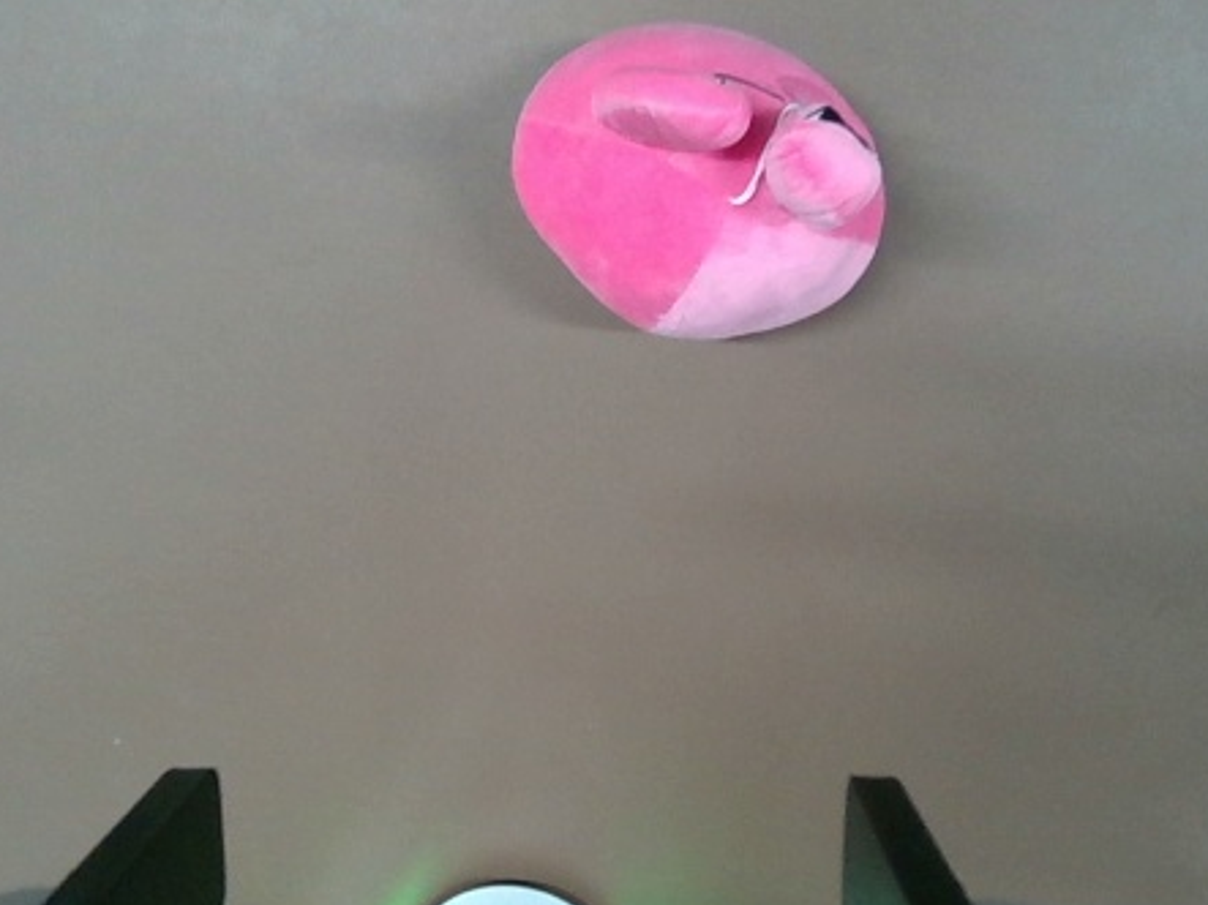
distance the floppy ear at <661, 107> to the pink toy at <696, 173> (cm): 4.2
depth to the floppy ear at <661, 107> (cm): 40.8
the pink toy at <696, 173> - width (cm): 17.0
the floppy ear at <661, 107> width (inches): 1.2
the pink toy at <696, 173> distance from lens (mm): 442
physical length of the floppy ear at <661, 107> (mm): 63
